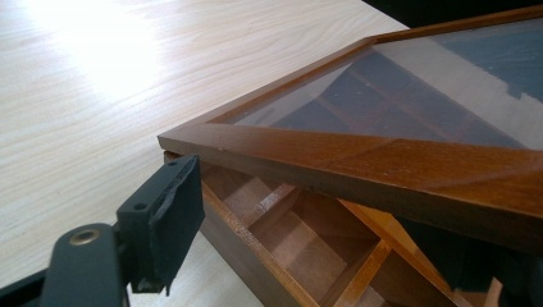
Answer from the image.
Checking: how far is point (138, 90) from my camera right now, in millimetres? 269 millimetres
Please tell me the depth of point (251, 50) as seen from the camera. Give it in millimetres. 354 millimetres
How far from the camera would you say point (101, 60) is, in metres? 0.283 metres
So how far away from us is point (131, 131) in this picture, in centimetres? 23.7 centimetres
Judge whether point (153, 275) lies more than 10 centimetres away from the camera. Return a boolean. False
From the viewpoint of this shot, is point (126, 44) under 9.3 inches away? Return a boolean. False
